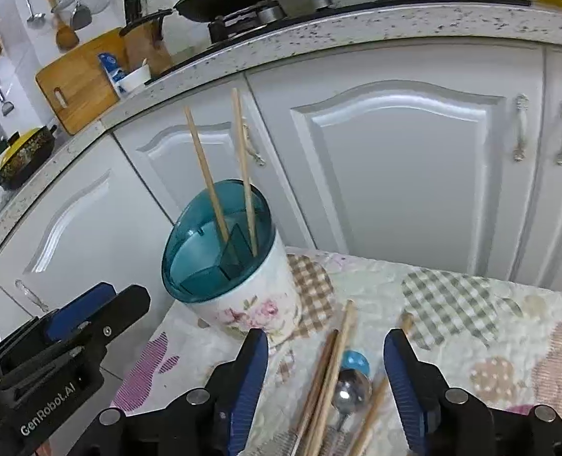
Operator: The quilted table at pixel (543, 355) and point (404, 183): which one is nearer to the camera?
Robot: The quilted table at pixel (543, 355).
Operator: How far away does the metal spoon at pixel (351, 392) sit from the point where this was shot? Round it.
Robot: Approximately 23 centimeters.
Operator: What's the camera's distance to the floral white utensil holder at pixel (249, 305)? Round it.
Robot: Approximately 25 centimeters.
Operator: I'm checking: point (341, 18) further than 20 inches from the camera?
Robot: No.
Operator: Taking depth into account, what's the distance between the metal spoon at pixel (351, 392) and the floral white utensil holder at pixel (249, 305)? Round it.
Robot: Approximately 11 centimeters.
